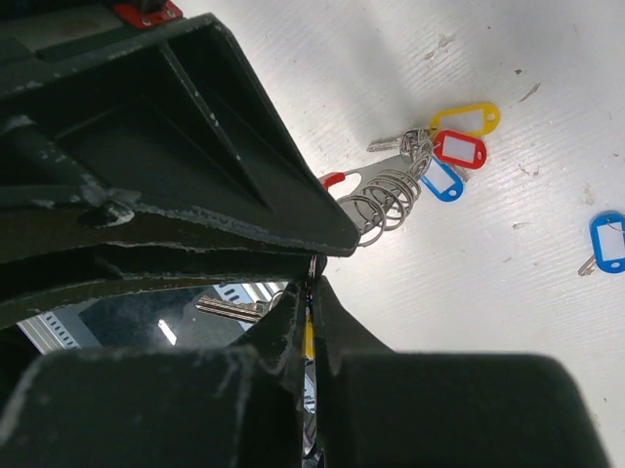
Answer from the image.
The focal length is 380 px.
Given that the blue-tagged key at x=608, y=224 won't move, must the red tag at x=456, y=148 go left or right to reach it?

right

Is the yellow-tagged key at x=479, y=119 narrow enough to be grasped by fingers that can open only to 0.045m?

yes

From the camera's view, compared with the blue-tagged key at x=608, y=224, is the yellow-tagged key at x=479, y=119 right or left?

left

To get to the blue-tagged key at x=608, y=224, what vertical direction in the photo does the yellow-tagged key at x=479, y=119 need to move in?

down

Which way does the red tag have to go in the picture to reach the blue-tagged key at x=608, y=224? Up or down?

down

